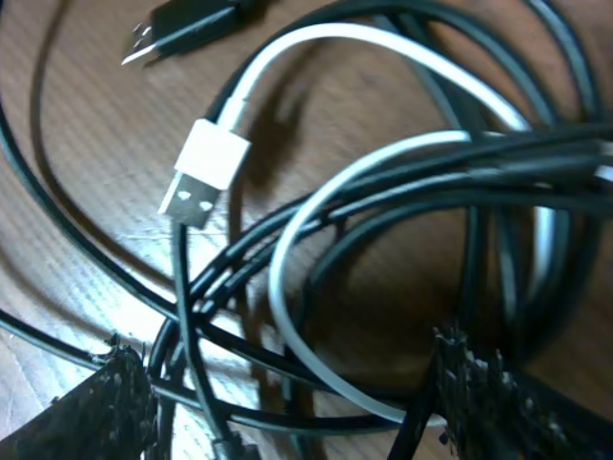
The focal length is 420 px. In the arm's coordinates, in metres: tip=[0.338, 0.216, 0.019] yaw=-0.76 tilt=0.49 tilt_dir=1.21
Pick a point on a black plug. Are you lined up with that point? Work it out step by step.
Black plug: at (187, 23)
Going straight down, the gripper lands at: (295, 355)
Gap right in the image ≈ -0.032 m
Gap up in the image ≈ 0.096 m
Image right, in the arm's axes = (cos(yaw), sin(yaw)) = (cos(-0.76), sin(-0.76)) = (0.725, -0.689)
Image up, in the arm's axes = (-sin(yaw), cos(yaw)) = (0.689, 0.725)
Move = gap right · image right + gap up · image up = -0.032 · (0.725, -0.689) + 0.096 · (0.689, 0.725) = (0.043, 0.092) m
Goal = tip + move = (0.338, 0.216) + (0.043, 0.092) = (0.381, 0.308) m
Length of the move = √(0.043² + 0.092²) = 0.102 m
Lined up (within 0.02 m)? 0.102 ≥ 0.02, so no
